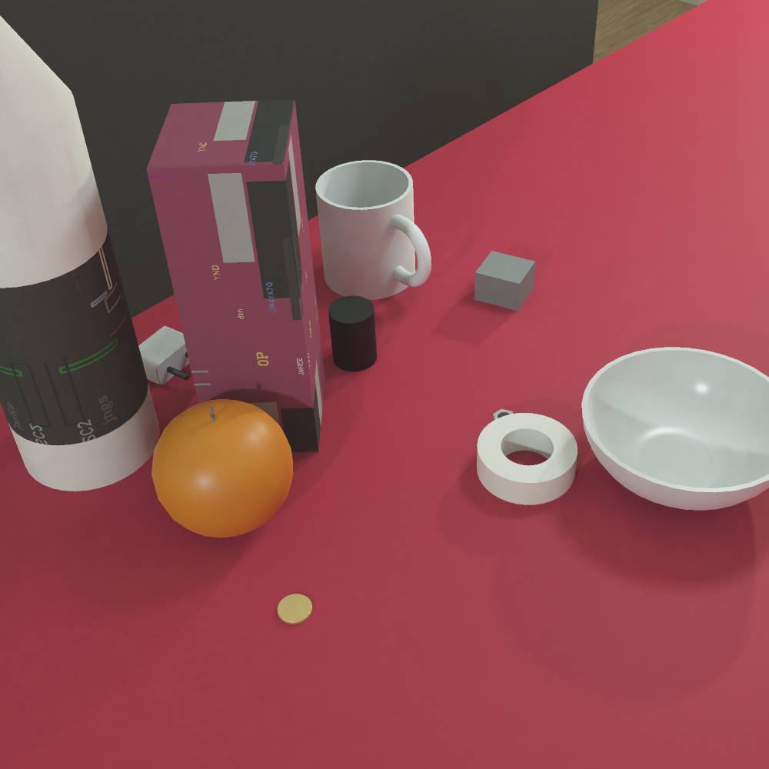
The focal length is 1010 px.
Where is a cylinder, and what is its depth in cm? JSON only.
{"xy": [353, 333], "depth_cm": 68.3}
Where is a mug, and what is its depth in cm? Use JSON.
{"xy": [370, 234], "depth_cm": 73.0}
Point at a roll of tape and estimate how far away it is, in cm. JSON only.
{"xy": [521, 477], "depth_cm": 59.6}
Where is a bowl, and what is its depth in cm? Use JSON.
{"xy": [681, 427], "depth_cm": 64.2}
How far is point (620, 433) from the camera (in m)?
0.64
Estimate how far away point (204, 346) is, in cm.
59.0
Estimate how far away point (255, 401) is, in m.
0.62
